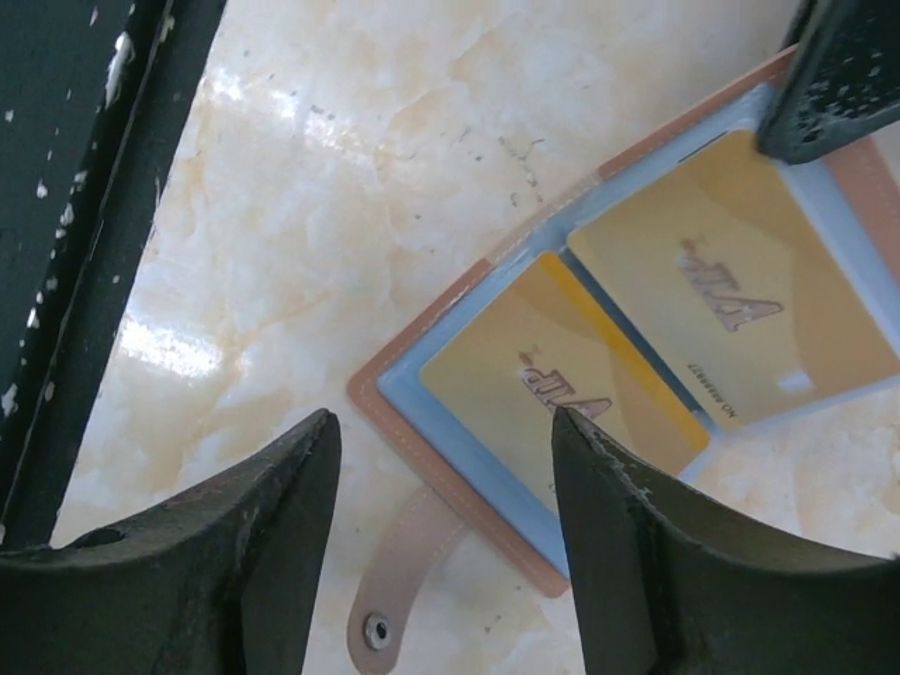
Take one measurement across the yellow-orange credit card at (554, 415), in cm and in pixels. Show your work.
Actual span ≈ 5.0 cm
Edges: (505, 462), (631, 344)
Span in the image = sqrt((631 - 505)^2 + (462 - 344)^2) = 173 px
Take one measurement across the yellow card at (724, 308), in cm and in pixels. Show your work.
Actual span ≈ 5.0 cm
Edges: (657, 352), (824, 245)
Span in the image = sqrt((824 - 657)^2 + (352 - 245)^2) = 198 px
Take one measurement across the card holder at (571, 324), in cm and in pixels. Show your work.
Actual span ≈ 14.9 cm
Edges: (422, 474), (895, 186)
Span in the image = sqrt((895 - 422)^2 + (474 - 186)^2) = 554 px
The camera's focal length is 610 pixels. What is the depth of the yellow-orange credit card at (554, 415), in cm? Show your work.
Depth = focal length * actual span / span in the image = 610 * 5.0 / 173 = 17.6 cm
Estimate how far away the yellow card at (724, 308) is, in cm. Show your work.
Depth = focal length * actual span / span in the image = 610 * 5.0 / 198 = 15.4 cm
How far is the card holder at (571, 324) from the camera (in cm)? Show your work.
Depth = focal length * actual span / span in the image = 610 * 14.9 / 554 = 16.4 cm
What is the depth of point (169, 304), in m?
0.17
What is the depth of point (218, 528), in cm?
7.9
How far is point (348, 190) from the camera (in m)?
0.17
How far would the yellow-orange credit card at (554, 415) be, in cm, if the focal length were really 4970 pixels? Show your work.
Depth = focal length * actual span / span in the image = 4970 * 5.0 / 173 = 143.6 cm
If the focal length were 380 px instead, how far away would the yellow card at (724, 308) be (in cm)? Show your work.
Depth = focal length * actual span / span in the image = 380 * 5.0 / 198 = 9.6 cm
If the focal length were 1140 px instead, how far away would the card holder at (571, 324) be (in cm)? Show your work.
Depth = focal length * actual span / span in the image = 1140 * 14.9 / 554 = 30.7 cm
